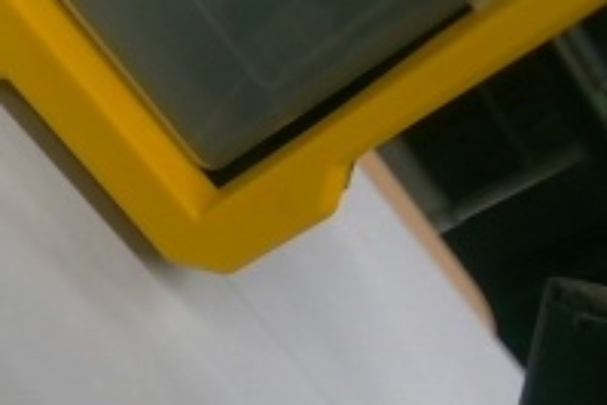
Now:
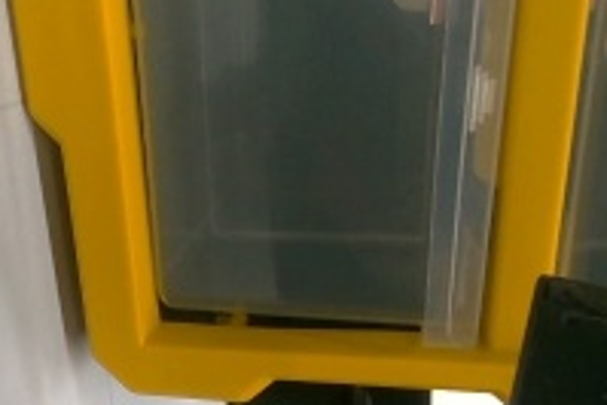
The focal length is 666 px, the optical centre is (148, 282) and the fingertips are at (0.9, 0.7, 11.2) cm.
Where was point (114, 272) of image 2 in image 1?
[128, 163]
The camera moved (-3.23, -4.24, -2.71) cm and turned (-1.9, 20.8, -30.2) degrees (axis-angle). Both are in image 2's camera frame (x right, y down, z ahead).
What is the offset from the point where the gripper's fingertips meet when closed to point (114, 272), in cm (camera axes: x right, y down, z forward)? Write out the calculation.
Same point in image 1: (128, 163)
Lens distortion: small
Without the rotation = (128, 163) rotated by (1.9, -20.8, 30.2) degrees = (-41, 74)
Disparity in y = 74 - 272 = -198 px
Pixels from centre = 74 - 282 = -208 px
Depth = (focal length * move down - pixels from centre * move ahead) / disparity = (666 * (-4.24) - (-208) * (-2.71)) / (-198) = (-2823.84 - 563.68) / (-198) = -3387.52 / (-198) = 17.1 cm
Right of the camera = (x - centre x) * depth / focal length = (114 - 148) * 17.1 / 666 = -0.9 cm
Down from the camera = (y - centre y) * depth / focal length = (272 - 282) * 17.1 / 666 = -0.3 cm
From the fingertips = (right, down, depth) - fingertips = (-0.9, -0.3, 17.1) - (0.9, 0.7, 11.2) = (-1.8, -1.0, 5.9) cm
Would the fingertips close on that exact spot? no
